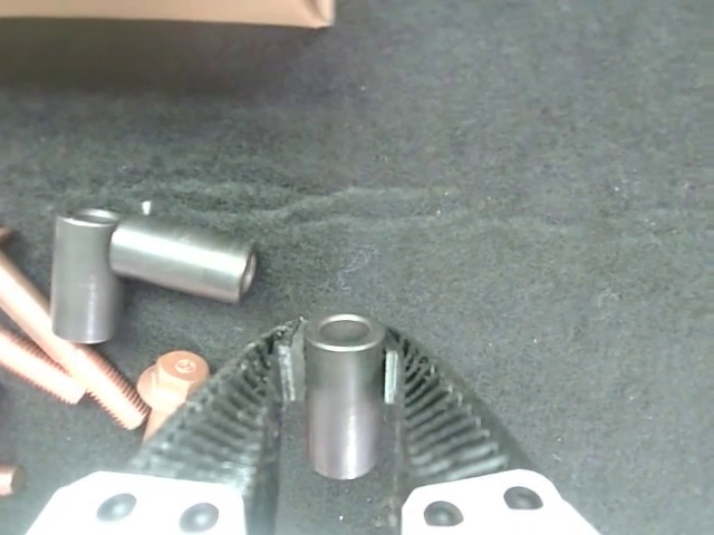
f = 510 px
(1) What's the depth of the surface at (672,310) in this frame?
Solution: About 14.5 centimeters.
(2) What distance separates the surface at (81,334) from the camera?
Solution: Maybe 13.9 centimeters.
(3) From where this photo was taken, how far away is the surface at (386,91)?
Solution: Looks like 13.8 centimeters.
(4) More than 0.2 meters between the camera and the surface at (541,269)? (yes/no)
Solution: no
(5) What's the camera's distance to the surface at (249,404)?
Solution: Maybe 9.6 centimeters.
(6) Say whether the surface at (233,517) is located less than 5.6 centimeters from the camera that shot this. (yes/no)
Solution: no
